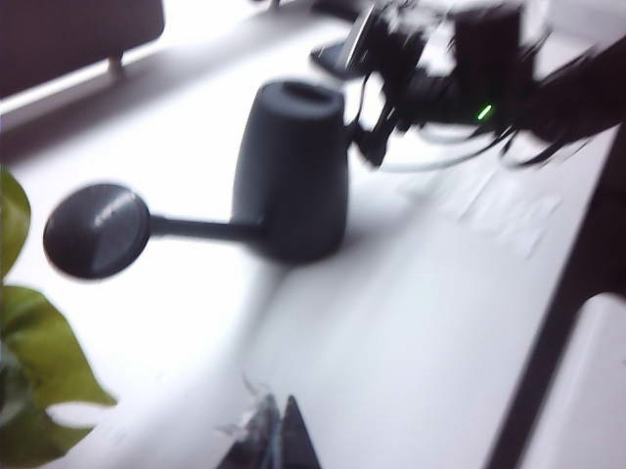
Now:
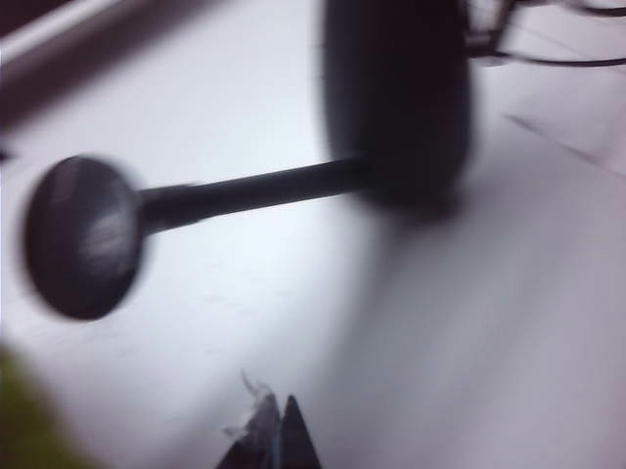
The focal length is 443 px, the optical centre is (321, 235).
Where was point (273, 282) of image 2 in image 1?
[213, 319]
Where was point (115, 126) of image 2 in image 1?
[63, 190]
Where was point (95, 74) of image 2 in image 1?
[42, 146]
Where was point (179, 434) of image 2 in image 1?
[131, 451]
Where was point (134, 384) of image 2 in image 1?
[87, 412]
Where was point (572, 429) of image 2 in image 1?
[452, 417]
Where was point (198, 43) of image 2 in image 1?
[139, 123]
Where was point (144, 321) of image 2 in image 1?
[94, 357]
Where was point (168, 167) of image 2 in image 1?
hidden
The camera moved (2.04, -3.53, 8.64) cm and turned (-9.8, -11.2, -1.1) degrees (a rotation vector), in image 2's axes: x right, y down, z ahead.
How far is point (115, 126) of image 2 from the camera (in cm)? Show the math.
In image 1: (63, 190)
Lens distortion: small
Without the rotation = (63, 190) rotated by (9.8, 11.2, 1.1) degrees = (164, 115)
Shift in x = 164 - 115 = 49 px
Pixels from centre = 164 - 321 = -157 px
Depth = (focal length * move right - pixels from centre * move ahead) / shift = (443 * 2.04 - (-157) * 8.64) / 49 = (903.72 - (-1356.48)) / 49 = 2260.2 / 49 = 46.1 cm
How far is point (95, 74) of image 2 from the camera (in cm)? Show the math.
In image 1: (42, 146)
Lens distortion: small
Without the rotation = (42, 146) rotated by (9.8, 11.2, 1.1) degrees = (143, 72)
Shift in x = 143 - 95 = 48 px
Pixels from centre = 143 - 321 = -178 px
Depth = (focal length * move right - pixels from centre * move ahead) / shift = (443 * 2.04 - (-178) * 8.64) / 48 = (903.72 - (-1537.92)) / 48 = 2441.64 / 48 = 50.9 cm
